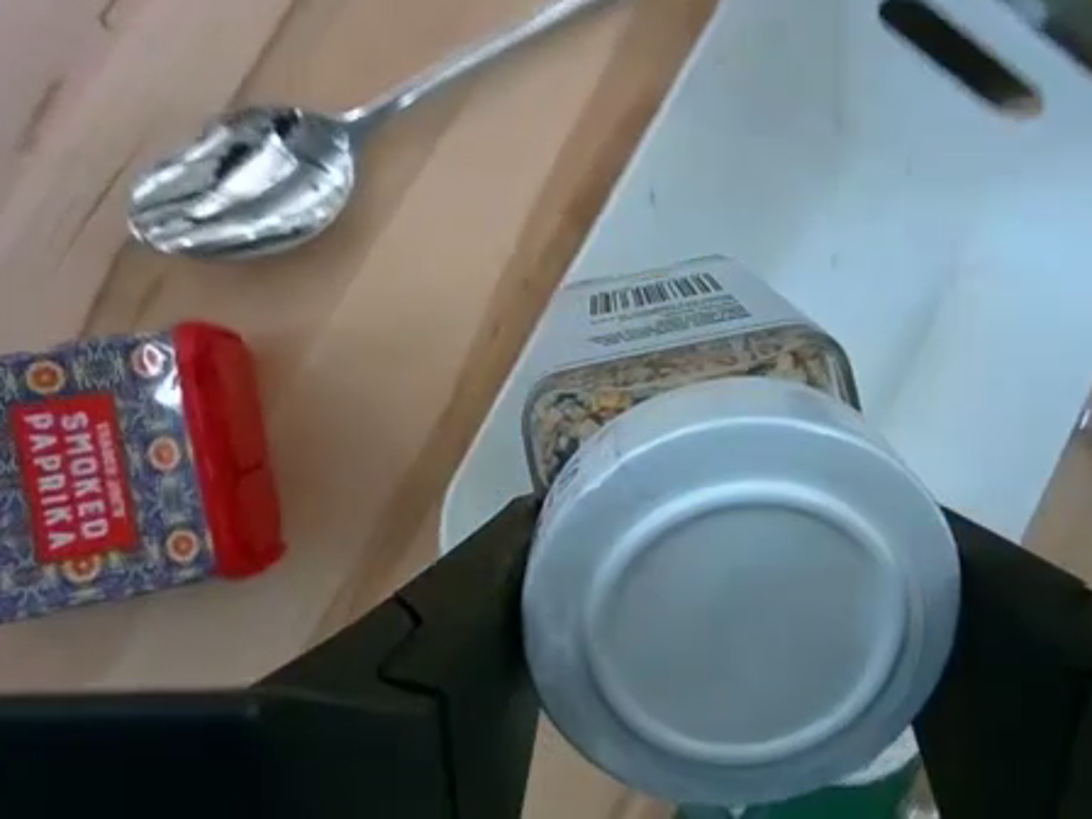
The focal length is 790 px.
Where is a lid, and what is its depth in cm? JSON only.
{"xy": [742, 595], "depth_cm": 7.6}
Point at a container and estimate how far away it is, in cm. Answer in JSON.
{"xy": [661, 330], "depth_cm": 11.2}
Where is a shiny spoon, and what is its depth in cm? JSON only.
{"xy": [244, 196], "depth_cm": 21.4}
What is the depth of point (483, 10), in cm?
24.9
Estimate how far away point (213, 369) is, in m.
0.19
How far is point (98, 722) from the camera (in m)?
0.04
